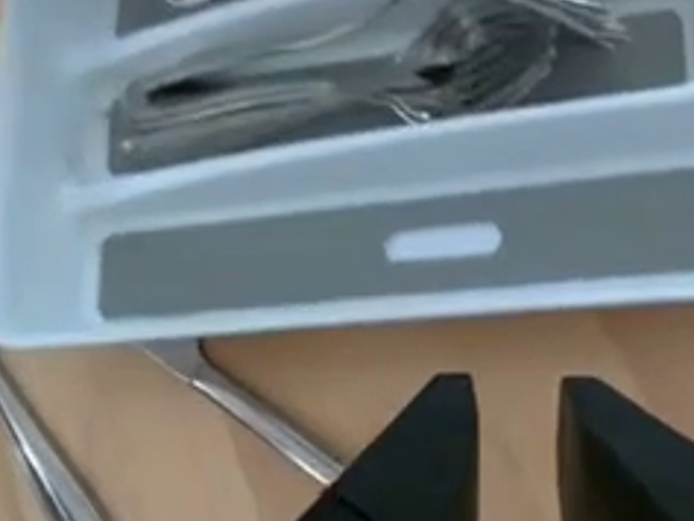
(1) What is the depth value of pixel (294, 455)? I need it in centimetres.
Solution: ~34.1cm
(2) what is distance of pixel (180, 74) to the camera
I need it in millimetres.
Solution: ~377mm
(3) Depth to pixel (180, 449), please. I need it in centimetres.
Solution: ~36.5cm
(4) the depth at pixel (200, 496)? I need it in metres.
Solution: ~0.358m
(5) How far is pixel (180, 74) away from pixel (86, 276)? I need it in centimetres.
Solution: ~9.0cm
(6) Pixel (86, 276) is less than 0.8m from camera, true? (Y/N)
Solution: Y
